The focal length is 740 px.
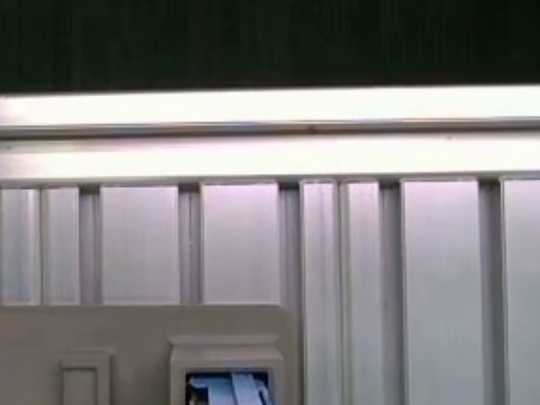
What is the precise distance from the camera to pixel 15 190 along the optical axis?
0.285 meters

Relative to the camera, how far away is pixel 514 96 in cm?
30.6

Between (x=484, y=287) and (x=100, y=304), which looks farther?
(x=484, y=287)

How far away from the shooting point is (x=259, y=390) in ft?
0.754

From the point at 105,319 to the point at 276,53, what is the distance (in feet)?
2.924

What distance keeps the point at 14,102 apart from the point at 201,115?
0.244ft

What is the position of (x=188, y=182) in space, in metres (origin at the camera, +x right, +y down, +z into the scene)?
(-0.033, -0.008, 0.293)

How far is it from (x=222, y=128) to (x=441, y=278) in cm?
10.5

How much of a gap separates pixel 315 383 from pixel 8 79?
926 millimetres

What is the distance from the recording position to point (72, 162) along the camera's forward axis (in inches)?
11.32

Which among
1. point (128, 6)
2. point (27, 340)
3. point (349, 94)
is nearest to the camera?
point (27, 340)

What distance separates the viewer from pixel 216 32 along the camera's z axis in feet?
3.666

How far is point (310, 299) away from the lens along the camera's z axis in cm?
29.6

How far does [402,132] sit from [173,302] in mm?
113

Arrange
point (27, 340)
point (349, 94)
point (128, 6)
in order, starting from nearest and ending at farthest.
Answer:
point (27, 340) → point (349, 94) → point (128, 6)

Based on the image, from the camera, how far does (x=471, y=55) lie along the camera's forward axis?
1.156 m

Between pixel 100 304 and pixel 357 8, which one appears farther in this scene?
pixel 357 8

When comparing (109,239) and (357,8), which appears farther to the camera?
(357,8)

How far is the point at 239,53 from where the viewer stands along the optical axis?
3.674 ft

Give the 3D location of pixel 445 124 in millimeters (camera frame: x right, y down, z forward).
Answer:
(69, -31, 304)

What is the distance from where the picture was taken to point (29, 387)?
0.895ft

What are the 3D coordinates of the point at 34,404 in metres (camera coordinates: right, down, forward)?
(-0.089, 0.077, 0.273)

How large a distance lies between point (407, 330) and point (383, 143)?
0.246 ft
